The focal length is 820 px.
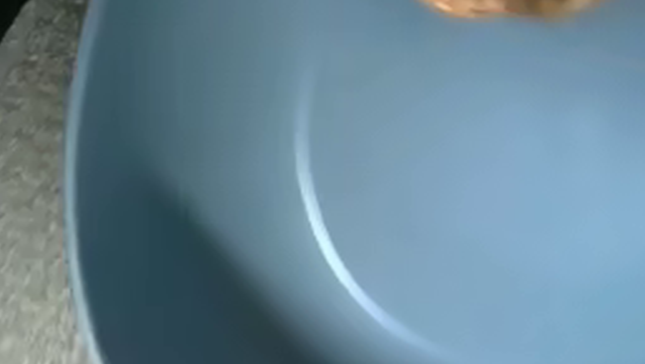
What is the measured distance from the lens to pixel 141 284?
139 mm

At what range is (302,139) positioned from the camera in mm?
167

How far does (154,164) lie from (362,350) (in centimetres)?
7.0

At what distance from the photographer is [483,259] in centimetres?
18.4

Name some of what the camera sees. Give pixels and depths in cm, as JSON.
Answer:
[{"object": "dark blue plate", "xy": [586, 229], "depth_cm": 18.6}]

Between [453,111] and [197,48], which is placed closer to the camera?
[197,48]

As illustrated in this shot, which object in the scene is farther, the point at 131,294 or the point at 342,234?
the point at 342,234

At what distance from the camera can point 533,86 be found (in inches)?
6.78

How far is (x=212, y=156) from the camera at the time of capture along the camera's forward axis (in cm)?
15.7

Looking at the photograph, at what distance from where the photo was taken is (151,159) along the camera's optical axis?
0.142 m

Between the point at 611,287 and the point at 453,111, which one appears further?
the point at 611,287

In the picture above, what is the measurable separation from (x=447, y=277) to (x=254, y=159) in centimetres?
5.2

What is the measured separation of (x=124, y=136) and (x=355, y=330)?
0.077m

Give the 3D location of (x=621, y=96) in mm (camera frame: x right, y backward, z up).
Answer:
(59, -177, 17)

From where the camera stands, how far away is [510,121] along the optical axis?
0.174 m

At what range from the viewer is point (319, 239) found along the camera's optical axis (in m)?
0.175

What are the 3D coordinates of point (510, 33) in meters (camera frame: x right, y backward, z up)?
(0.036, -0.167, 0.029)

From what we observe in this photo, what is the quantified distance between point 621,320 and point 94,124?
13.2cm
